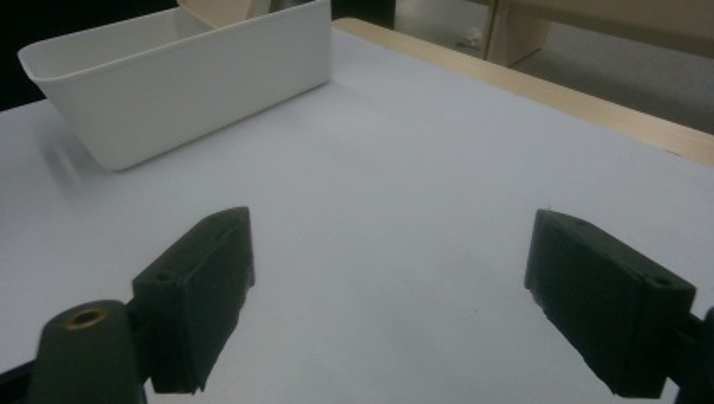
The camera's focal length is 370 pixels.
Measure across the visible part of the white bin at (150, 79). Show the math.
Actual size ≈ 25.6 cm
Opposite edges: (58, 110), (328, 44)
Apparent size = √((328 − 58)² + (110 − 44)²) = 278 px
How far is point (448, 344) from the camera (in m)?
0.207
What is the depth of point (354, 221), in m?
0.275
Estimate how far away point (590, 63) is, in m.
1.991
